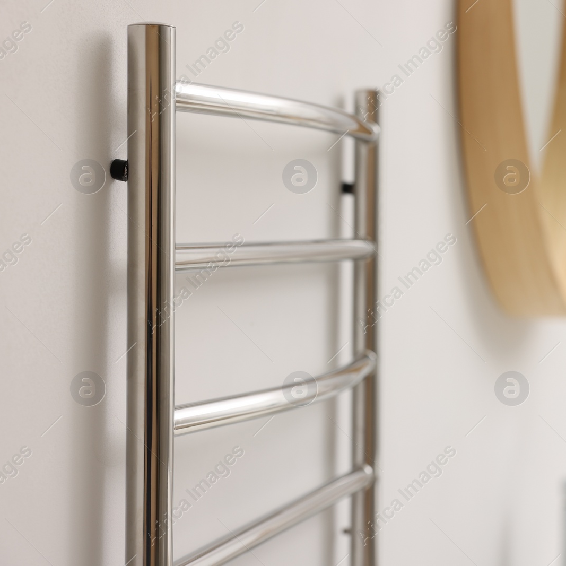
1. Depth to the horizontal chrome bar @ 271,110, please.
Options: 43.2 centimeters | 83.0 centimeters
83.0 centimeters
